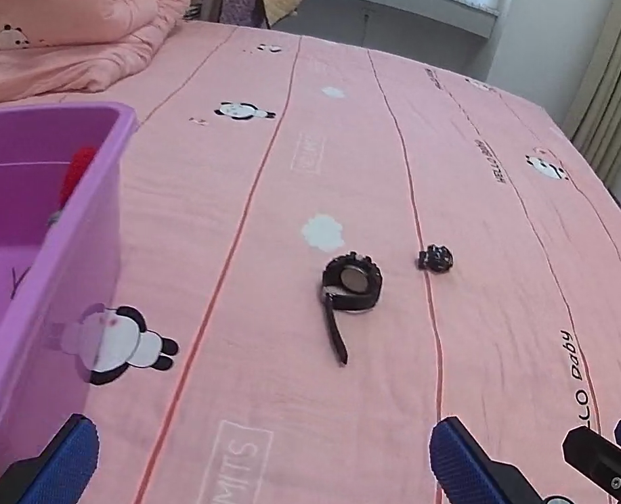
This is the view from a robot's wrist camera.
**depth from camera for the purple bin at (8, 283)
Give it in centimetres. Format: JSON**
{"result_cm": 38.9}

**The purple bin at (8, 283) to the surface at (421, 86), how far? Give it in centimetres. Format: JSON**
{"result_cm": 123.1}

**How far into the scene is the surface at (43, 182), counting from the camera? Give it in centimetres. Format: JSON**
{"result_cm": 39.0}

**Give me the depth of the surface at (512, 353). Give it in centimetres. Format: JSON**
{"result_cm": 45.5}

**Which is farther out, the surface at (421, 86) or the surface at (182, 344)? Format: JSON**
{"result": "surface at (421, 86)"}

